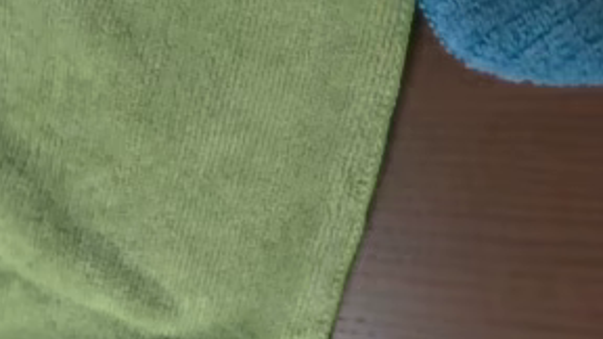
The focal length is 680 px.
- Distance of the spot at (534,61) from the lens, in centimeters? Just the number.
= 17.0
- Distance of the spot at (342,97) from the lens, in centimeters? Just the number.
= 20.4
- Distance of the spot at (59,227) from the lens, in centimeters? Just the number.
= 23.0
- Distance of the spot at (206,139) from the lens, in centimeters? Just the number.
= 21.5
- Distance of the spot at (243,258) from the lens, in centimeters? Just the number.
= 22.1
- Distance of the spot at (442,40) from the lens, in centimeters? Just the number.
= 18.5
